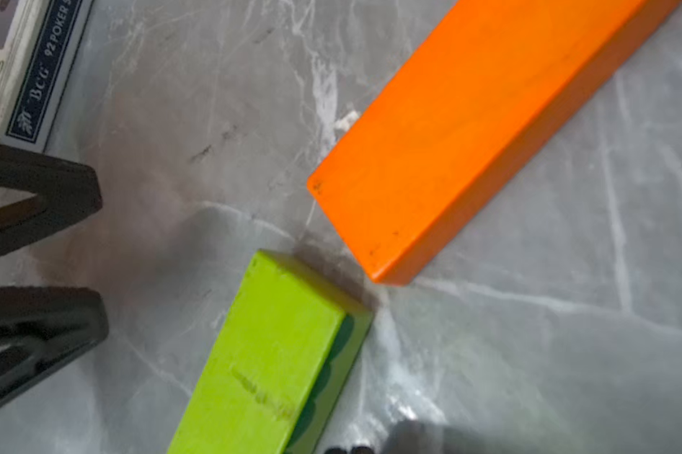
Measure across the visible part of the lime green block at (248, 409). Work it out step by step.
Real size: about 3.1 cm
Opposite edges: (196, 385), (317, 440)
Size in the image = sqrt((317 - 196)^2 + (440 - 385)^2) = 133 px
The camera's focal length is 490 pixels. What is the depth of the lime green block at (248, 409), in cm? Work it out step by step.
Distance from the camera = focal length * real size / size in the image = 490 * 3.1 / 133 = 11.4 cm
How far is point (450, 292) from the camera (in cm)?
10.1
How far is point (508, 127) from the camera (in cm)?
8.8
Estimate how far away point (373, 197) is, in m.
0.10
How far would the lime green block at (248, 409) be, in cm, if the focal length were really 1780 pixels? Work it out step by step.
Distance from the camera = focal length * real size / size in the image = 1780 * 3.1 / 133 = 41.5 cm
